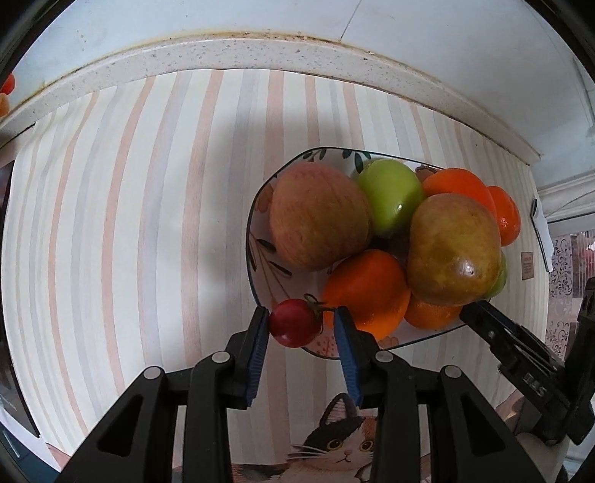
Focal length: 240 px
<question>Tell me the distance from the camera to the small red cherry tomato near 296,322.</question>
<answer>0.107 m</answer>
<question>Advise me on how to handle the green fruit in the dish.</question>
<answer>Grip it gently and lift it slowly, so it doesn't bruise or knock the fruit around it.</answer>
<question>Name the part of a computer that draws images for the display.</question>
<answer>The graphics processor (GPU).</answer>
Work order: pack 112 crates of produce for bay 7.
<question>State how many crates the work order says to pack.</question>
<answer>The work order says to pack 112 crates.</answer>
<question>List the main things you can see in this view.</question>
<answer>There is a patterned dish of assorted round fruit on a striped surface, a cat picture, and a black gripper with blue fingertips.</answer>
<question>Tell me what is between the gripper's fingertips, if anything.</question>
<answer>A small, round, shiny red fruit is between the fingertips.</answer>
